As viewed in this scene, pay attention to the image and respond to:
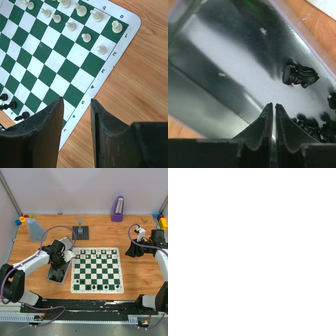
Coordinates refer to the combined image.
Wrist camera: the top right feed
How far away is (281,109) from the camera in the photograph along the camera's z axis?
0.411 feet

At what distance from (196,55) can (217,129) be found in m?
0.070

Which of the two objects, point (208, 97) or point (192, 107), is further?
point (208, 97)

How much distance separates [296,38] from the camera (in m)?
0.141

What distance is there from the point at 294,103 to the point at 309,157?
150mm

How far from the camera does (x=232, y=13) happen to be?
0.139 metres

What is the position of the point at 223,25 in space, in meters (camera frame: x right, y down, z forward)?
(-0.023, -0.047, 0.146)

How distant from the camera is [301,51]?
0.481ft

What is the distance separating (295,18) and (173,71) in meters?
0.119

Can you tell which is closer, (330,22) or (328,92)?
(330,22)

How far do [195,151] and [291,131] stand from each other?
0.201ft

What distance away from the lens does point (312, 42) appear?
0.127 m

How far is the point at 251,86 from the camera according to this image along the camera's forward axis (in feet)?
0.572

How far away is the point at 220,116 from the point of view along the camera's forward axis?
0.181 metres

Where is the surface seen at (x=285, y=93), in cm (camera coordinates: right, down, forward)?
(3.4, 0.9, 17.3)

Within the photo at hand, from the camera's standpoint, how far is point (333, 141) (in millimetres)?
178

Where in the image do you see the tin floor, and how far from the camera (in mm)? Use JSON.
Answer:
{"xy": [223, 57], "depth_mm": 162}

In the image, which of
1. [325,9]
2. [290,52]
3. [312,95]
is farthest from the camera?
[312,95]
